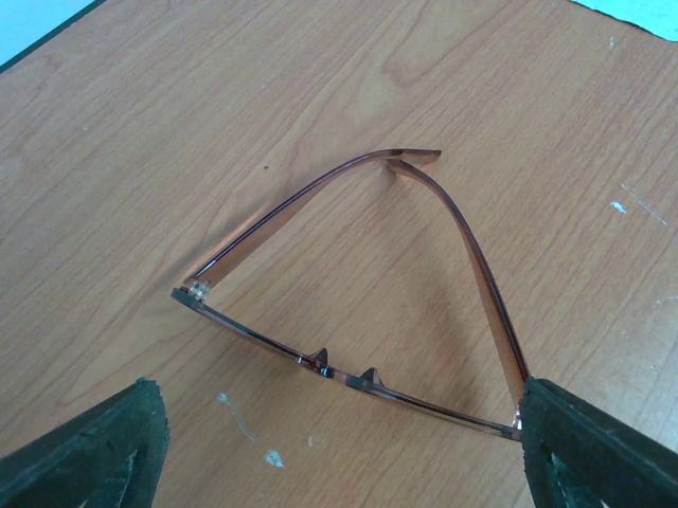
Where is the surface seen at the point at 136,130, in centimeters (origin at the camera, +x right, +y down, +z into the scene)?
(-11.7, -7.3, 24.2)

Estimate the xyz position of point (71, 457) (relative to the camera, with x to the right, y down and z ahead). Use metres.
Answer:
(-0.042, 0.032, 0.065)

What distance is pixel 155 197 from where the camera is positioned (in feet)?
0.737

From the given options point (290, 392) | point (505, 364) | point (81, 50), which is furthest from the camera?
point (81, 50)

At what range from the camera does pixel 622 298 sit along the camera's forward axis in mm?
193

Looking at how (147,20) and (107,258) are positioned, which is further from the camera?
(147,20)

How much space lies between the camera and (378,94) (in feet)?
0.800

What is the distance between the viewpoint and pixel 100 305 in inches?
7.99

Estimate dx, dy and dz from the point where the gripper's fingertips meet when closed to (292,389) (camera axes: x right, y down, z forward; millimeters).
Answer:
(-20, 25, 89)

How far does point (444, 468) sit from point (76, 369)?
0.171 m

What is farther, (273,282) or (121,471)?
(273,282)

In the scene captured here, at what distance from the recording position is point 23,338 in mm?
198

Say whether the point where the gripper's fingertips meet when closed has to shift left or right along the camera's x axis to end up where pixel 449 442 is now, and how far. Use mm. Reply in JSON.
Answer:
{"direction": "right", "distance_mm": 47}

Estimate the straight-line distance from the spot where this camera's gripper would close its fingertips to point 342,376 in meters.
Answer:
0.061

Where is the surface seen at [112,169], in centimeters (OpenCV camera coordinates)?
(-12.6, -4.8, 23.2)

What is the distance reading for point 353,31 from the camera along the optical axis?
0.264m

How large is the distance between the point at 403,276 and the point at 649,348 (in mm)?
114

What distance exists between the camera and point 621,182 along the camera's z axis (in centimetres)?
21.6

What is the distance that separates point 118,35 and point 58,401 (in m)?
0.230

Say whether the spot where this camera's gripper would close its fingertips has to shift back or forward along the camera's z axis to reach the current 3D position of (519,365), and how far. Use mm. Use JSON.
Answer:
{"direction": "forward", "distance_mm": 58}

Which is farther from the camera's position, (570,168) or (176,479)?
(570,168)

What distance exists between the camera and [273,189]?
22.3 cm

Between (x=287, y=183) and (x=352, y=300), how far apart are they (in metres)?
0.073

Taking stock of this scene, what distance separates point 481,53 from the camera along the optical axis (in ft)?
0.828

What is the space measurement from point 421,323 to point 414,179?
7.7 centimetres

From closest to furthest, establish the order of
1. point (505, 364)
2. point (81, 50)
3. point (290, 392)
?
point (505, 364) → point (290, 392) → point (81, 50)

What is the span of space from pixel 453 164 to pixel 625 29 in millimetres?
151
